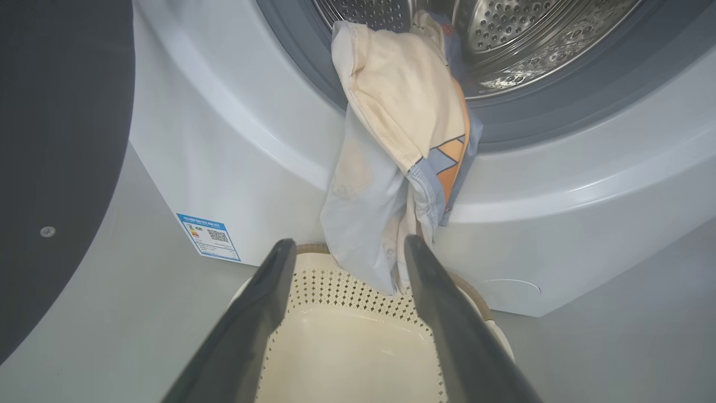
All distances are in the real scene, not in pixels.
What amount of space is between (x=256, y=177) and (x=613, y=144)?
0.308m

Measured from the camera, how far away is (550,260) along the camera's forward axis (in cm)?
29.9

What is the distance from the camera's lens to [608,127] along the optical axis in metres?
0.195

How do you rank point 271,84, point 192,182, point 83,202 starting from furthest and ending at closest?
point 192,182 > point 271,84 > point 83,202

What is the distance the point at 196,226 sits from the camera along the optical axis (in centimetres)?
38.0

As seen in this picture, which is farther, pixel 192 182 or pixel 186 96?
pixel 192 182

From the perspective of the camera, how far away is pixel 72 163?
0.138 m

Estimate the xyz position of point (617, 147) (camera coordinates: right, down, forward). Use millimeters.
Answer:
(201, -38, 204)

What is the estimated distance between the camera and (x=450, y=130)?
207mm

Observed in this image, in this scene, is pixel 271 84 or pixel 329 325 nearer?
pixel 271 84

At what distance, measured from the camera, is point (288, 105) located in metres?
0.224

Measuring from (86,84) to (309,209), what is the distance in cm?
20.4

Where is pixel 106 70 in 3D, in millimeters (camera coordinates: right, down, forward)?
(-130, -65, 135)

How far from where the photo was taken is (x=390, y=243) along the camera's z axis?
24.3cm

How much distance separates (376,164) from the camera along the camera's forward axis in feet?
0.678

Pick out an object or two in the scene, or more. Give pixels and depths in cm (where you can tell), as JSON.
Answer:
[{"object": "blue label sticker", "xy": [208, 236], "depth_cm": 39.4}, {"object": "steel drum", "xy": [504, 33]}, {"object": "basket", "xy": [346, 347], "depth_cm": 38.3}, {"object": "clothes", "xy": [391, 140], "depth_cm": 19.2}]

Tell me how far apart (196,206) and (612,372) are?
0.635 m

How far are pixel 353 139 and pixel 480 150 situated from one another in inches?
4.24
